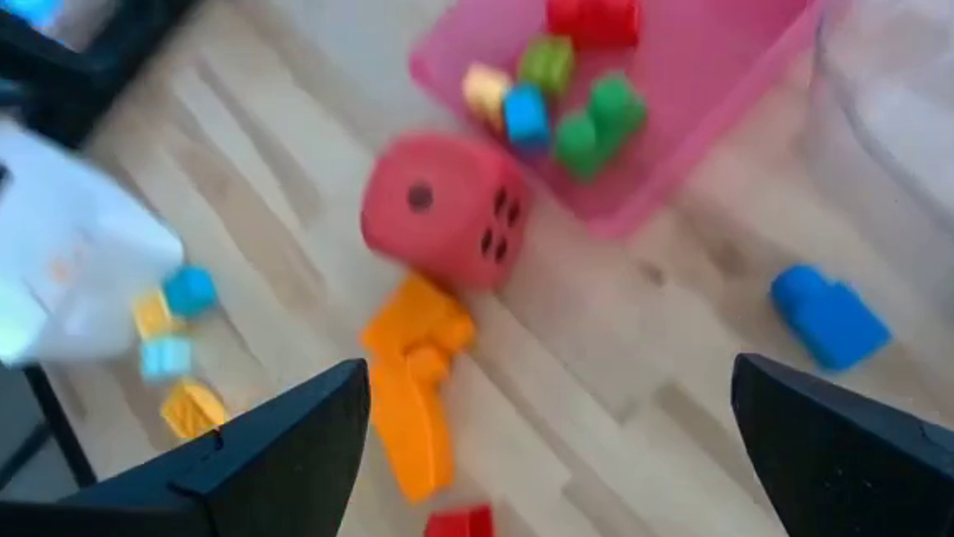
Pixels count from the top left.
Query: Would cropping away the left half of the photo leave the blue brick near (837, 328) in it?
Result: yes
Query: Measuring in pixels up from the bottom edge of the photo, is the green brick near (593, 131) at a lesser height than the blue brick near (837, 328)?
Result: no
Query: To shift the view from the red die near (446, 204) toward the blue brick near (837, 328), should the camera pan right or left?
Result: right
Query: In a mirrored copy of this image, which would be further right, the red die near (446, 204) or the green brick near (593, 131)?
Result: the red die
